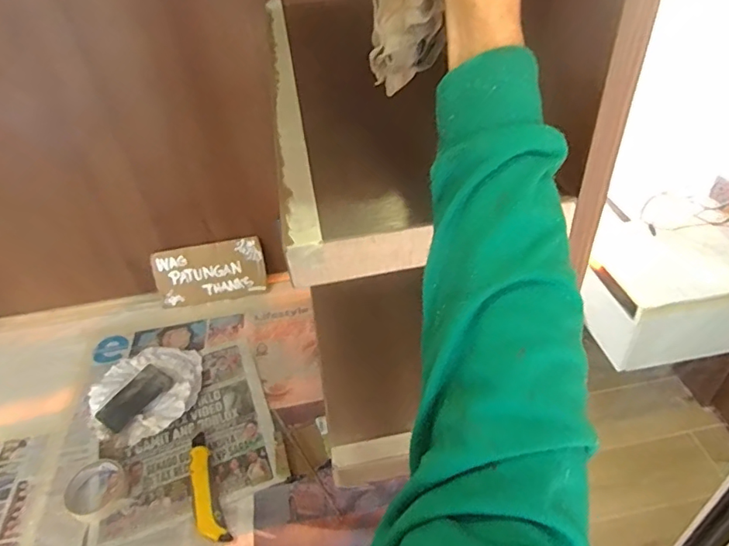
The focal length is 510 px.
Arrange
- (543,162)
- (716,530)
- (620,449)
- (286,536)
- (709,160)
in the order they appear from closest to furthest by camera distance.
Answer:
1. (543,162)
2. (286,536)
3. (716,530)
4. (709,160)
5. (620,449)

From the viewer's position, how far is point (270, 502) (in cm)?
73.5

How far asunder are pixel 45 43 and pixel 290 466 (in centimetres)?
72.6

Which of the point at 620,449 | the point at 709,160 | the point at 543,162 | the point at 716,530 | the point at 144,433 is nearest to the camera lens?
the point at 543,162

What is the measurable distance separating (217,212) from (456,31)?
80.7 centimetres

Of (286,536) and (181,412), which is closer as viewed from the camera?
(286,536)

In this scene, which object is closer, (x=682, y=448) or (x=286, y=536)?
(x=286, y=536)

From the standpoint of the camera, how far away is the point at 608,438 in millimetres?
1576

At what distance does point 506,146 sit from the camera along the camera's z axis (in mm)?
233

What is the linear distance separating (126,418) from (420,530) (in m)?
0.73

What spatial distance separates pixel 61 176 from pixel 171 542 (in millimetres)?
678

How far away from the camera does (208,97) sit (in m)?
0.88

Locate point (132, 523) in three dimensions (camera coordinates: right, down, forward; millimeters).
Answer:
(-328, 355, 721)

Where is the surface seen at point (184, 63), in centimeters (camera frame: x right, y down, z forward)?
(-30.0, -34.7, 84.7)

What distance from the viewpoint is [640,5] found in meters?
0.27

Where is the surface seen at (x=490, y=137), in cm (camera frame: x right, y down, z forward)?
(5.8, -6.3, 23.6)

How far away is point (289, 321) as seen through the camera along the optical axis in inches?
39.20

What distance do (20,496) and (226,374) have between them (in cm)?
34.2

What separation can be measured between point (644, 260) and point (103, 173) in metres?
1.44

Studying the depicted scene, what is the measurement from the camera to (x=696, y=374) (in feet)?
5.27

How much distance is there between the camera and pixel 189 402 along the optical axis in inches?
33.53

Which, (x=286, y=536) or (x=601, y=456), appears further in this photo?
(x=601, y=456)

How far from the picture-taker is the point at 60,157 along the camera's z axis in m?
0.92
